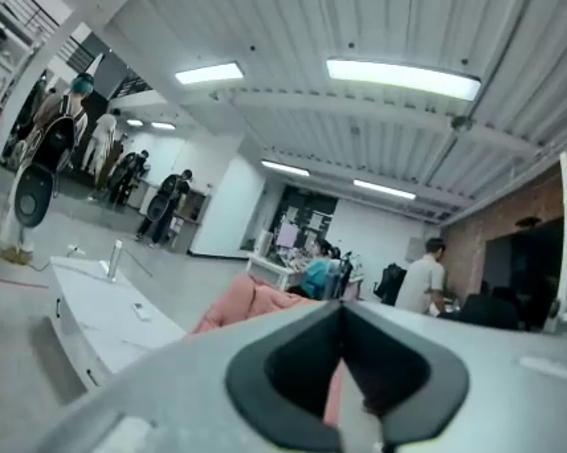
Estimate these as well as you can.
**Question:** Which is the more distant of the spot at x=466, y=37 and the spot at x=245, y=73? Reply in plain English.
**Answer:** Between the spot at x=466, y=37 and the spot at x=245, y=73, the greater distance from the camera belongs to the spot at x=245, y=73.

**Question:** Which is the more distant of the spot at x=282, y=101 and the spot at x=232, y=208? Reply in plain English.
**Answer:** Between the spot at x=282, y=101 and the spot at x=232, y=208, the greater distance from the camera belongs to the spot at x=232, y=208.

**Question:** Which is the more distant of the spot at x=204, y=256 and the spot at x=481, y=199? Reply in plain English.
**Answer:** Between the spot at x=204, y=256 and the spot at x=481, y=199, the greater distance from the camera belongs to the spot at x=204, y=256.

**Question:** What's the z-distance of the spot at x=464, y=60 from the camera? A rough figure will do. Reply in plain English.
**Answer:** The camera is separated from the spot at x=464, y=60 by 0.9 m.

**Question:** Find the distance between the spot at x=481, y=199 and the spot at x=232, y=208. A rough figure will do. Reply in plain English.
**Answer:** Measured point to point, the spot at x=481, y=199 and the spot at x=232, y=208 are 5.2 m apart.

